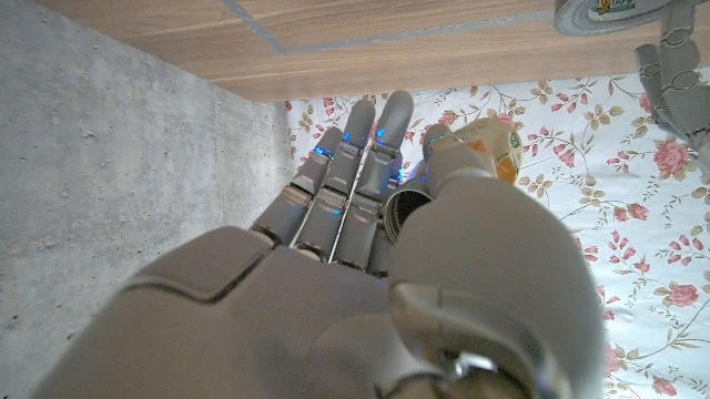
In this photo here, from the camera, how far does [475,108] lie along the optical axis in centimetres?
59.8

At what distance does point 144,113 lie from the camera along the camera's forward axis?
1.347ft

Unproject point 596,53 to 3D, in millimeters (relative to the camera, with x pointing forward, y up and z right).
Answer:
(427, 247, 410)

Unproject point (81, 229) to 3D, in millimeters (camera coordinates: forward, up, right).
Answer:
(335, -28, -378)

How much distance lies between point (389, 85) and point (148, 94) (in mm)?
463

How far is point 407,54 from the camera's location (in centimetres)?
42.2

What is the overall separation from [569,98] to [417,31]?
43.0cm

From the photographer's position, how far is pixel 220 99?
1.863ft

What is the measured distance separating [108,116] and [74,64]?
63mm

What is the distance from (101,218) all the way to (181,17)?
284 mm

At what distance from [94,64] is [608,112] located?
930 millimetres

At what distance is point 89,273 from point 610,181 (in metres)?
0.97

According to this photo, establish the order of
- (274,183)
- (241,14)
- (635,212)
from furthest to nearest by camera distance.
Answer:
1. (274,183)
2. (635,212)
3. (241,14)

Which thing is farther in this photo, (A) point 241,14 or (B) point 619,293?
(B) point 619,293

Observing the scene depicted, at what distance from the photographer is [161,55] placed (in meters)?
0.42

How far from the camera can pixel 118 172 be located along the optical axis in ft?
1.23

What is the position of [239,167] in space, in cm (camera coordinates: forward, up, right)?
(63.6, 9.6, -31.1)

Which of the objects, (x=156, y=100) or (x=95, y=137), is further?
(x=156, y=100)

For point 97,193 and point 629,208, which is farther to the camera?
point 629,208

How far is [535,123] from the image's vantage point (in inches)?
22.49

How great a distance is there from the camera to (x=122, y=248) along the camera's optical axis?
38.3 centimetres

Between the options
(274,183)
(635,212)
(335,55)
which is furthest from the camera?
(274,183)

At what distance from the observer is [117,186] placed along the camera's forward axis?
0.37 meters
